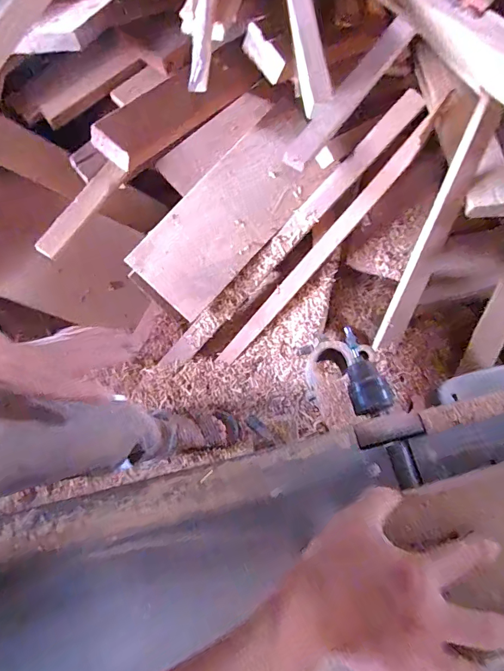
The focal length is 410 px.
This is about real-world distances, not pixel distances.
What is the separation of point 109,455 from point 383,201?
0.893m

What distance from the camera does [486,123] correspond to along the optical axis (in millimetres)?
901

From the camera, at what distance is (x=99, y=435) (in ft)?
1.947

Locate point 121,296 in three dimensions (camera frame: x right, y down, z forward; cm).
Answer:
(-36.8, -11.1, 114.3)

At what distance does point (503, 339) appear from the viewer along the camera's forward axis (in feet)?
3.902

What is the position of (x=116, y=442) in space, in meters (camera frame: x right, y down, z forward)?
(-0.202, 0.161, 0.609)

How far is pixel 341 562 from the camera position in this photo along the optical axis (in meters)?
0.305

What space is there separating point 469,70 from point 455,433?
53.7 centimetres

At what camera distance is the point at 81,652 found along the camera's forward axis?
0.405 m

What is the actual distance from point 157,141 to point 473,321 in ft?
3.194

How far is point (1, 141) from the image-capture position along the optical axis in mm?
981

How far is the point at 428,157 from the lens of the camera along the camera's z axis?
1.088m

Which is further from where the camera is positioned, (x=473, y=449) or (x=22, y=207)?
(x=22, y=207)

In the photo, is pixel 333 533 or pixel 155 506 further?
pixel 155 506

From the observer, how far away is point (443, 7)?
0.544 m

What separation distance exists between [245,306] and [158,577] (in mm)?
767

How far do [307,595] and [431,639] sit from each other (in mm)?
90

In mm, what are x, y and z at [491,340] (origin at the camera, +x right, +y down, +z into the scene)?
(699, 15, 1186)

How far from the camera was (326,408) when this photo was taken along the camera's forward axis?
677 millimetres

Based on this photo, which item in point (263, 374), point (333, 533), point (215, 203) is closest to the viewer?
point (333, 533)

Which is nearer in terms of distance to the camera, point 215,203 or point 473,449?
point 473,449

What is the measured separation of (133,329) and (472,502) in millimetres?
967

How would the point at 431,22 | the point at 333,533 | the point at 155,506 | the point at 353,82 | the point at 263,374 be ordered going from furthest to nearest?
1. the point at 263,374
2. the point at 353,82
3. the point at 431,22
4. the point at 155,506
5. the point at 333,533
